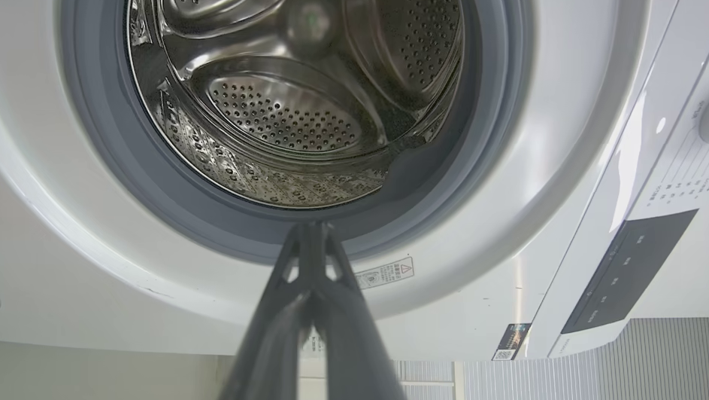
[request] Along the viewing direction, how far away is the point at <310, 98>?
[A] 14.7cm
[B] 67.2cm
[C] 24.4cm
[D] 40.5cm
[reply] B
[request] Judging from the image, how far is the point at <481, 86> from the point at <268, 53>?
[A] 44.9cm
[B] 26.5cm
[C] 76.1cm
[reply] A
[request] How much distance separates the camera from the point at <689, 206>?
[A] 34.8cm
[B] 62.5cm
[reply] A
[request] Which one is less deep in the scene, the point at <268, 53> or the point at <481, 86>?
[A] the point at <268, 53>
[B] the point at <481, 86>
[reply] B
